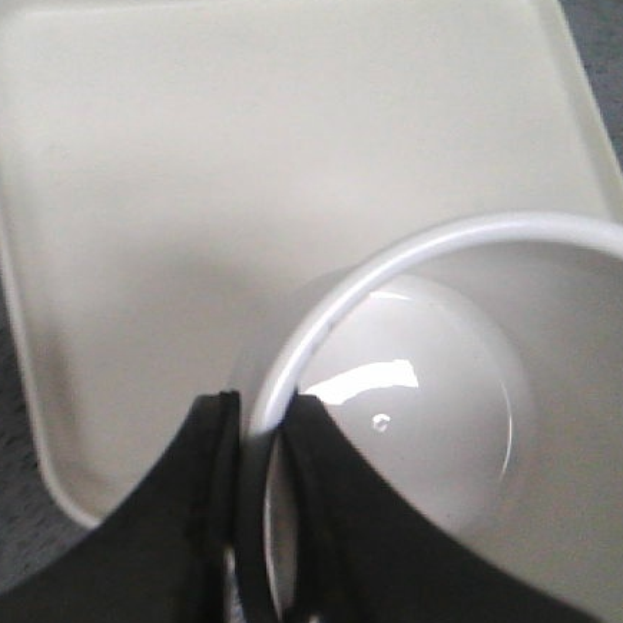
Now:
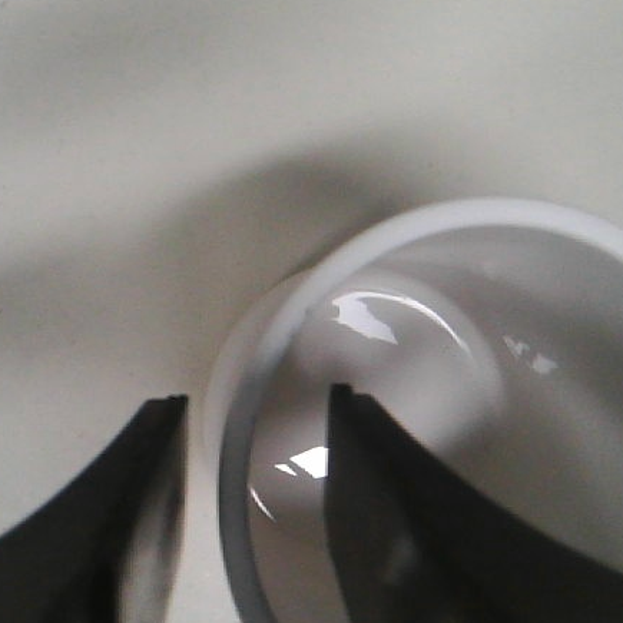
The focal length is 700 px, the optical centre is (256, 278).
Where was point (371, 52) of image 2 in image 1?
[386, 83]
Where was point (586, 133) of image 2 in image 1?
[500, 154]
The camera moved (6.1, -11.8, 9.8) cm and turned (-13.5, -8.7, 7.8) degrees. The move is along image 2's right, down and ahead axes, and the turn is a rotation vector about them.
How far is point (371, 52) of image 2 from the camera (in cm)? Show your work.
In image 1: (386, 83)
Lens distortion: small
Without the rotation = (386, 83) rotated by (13.5, 8.7, -7.8) degrees = (476, -151)
Disparity in y = -151 - 52 = -203 px
Pixels from centre = -151 - 278 = -429 px
Depth = (focal length · move down - pixels from centre · move ahead) / disparity = (700 · (-11.8) - (-429) · 9.8) / (-203) = (-8260 - (-4204.2)) / (-203) = -4055.8 / (-203) = 20.0 cm
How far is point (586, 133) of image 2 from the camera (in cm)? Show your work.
In image 1: (500, 154)
Lens distortion: small
Without the rotation = (500, 154) rotated by (13.5, 8.7, -7.8) degrees = (619, -89)
Disparity in y = -89 - 133 = -222 px
Pixels from centre = -89 - 278 = -367 px
Depth = (focal length · move down - pixels from centre · move ahead) / disparity = (700 · (-11.8) - (-367) · 9.8) / (-222) = (-8260 - (-3596.6)) / (-222) = -4663.4 / (-222) = 21.0 cm
